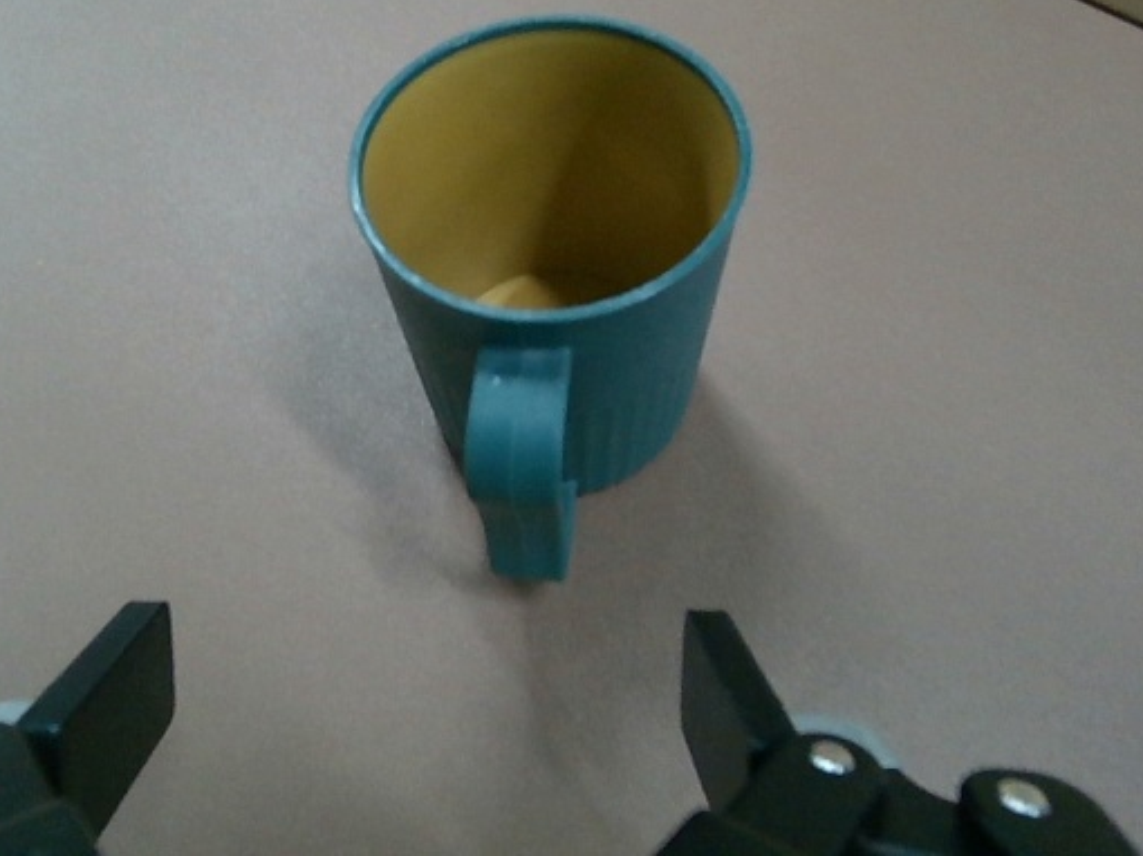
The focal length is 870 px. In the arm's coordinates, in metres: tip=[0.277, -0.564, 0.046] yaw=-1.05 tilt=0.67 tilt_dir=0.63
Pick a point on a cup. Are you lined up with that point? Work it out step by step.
Cup: at (550, 285)
Where the gripper would land if lowered straight down: (464, 707)
Gap right in the image: about 0.028 m
Gap up in the image: about 0.123 m
Image right, in the arm's axes = (cos(yaw), sin(yaw)) = (cos(-1.05), sin(-1.05)) = (0.498, -0.867)
Image up, in the arm's axes = (-sin(yaw), cos(yaw)) = (0.867, 0.498)
Move = gap right * image right + gap up * image up = 0.028 * (0.498, -0.867) + 0.123 * (0.867, 0.498) = (0.121, 0.037) m
New position = tip + move = (0.277, -0.564) + (0.121, 0.037) = (0.398, -0.527) m
Distance to move = sqrt(0.121^2 + 0.037^2) = 0.127 m
Lined up (within 0.02 m)? 0.127 >= 0.02, so no
